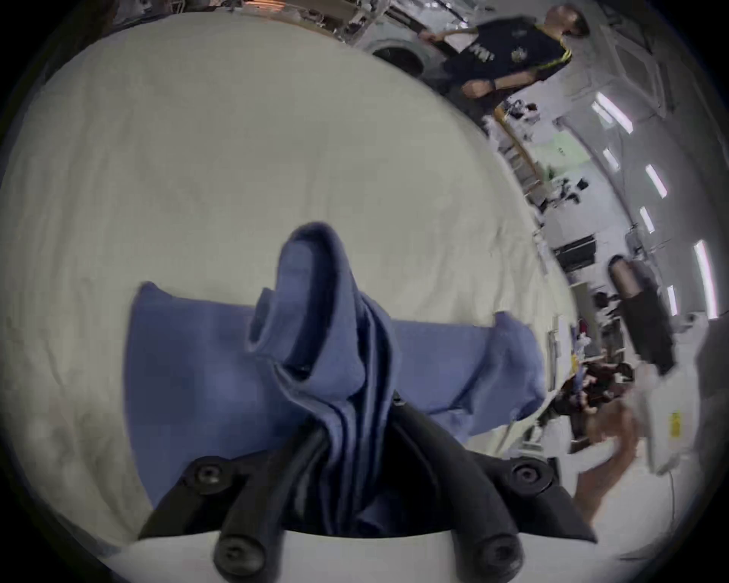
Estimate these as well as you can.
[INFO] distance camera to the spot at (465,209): 31 centimetres.
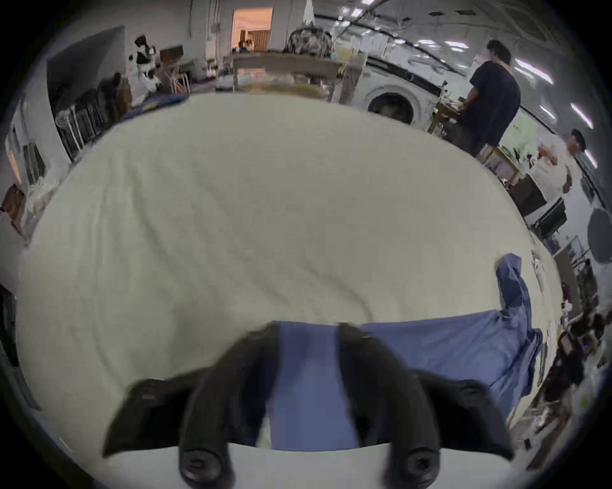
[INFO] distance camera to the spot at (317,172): 28 centimetres.
